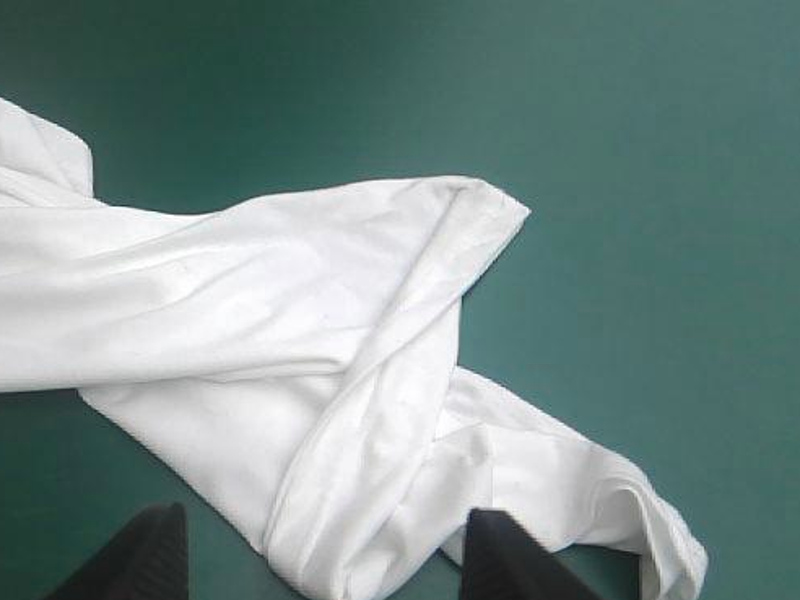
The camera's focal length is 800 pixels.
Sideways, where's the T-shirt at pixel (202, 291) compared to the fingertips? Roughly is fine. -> Roughly 6 centimeters to the left for the T-shirt at pixel (202, 291).
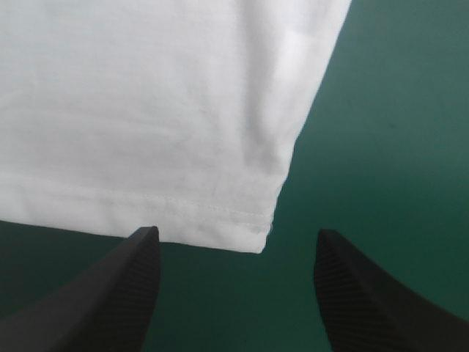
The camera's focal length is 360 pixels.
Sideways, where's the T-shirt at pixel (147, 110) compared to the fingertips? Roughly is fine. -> Roughly 4 centimeters to the left for the T-shirt at pixel (147, 110).
